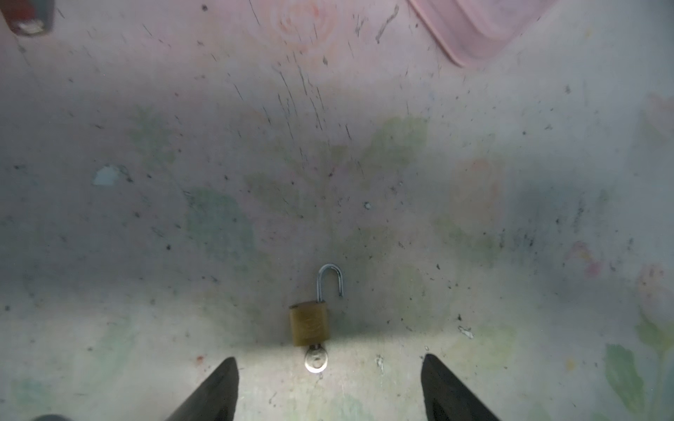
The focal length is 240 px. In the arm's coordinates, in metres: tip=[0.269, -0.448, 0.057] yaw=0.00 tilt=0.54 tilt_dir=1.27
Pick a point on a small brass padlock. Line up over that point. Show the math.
Small brass padlock: pixel (310, 329)
Where the gripper would land: (314, 332)
Gap right in the image ≈ -0.002 m
Gap up in the image ≈ 0.001 m
Image right, in the arm's axes = (cos(yaw), sin(yaw)) = (cos(0.00), sin(0.00)) = (1.000, 0.000)
Image up, in the arm's axes = (-sin(yaw), cos(yaw)) = (0.000, 1.000)
Move = gap right × image right + gap up × image up = -0.002 × (1.000, 0.000) + 0.001 × (0.000, 1.000) = (-0.002, 0.001) m
New position = tip + move = (0.269, -0.448) + (-0.002, 0.001) = (0.267, -0.447) m
Length of the move = √((-0.002)² + 0.001²) = 0.002 m
Lined up already (within 0.02 m)? 0.002 < 0.02, so yes
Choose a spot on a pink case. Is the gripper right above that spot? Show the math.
Pink case: pixel (474, 27)
Where the gripper would land: (314, 332)
Gap right in the image ≈ 0.088 m
Gap up in the image ≈ 0.159 m
Image right, in the arm's axes = (cos(yaw), sin(yaw)) = (cos(0.00), sin(0.00)) = (1.000, 0.000)
Image up, in the arm's axes = (-sin(yaw), cos(yaw)) = (0.000, 1.000)
Move = gap right × image right + gap up × image up = 0.088 × (1.000, 0.000) + 0.159 × (0.000, 1.000) = (0.088, 0.159) m
New position = tip + move = (0.269, -0.448) + (0.088, 0.159) = (0.357, -0.289) m
Length of the move = √(0.088² + 0.159²) = 0.182 m
Lined up (within 0.02 m)? 0.182 ≥ 0.02, so no
